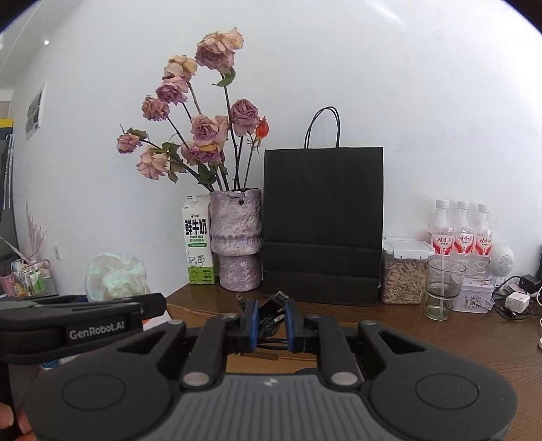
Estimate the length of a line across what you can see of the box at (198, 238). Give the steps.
Actual size ≈ 23.0 cm
Edges: (194, 195), (204, 283)
Apparent size = √((204 - 194)² + (283 - 195)²) = 89 px
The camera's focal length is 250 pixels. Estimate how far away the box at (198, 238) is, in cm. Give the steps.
Distance = focal length · actual size / apparent size = 250 · 23.0 / 89 = 64.6 cm
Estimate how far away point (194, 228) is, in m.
0.616
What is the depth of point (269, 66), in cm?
54.7
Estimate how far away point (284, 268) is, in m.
0.547
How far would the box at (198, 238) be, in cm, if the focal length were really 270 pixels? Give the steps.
Distance = focal length · actual size / apparent size = 270 · 23.0 / 89 = 69.8 cm
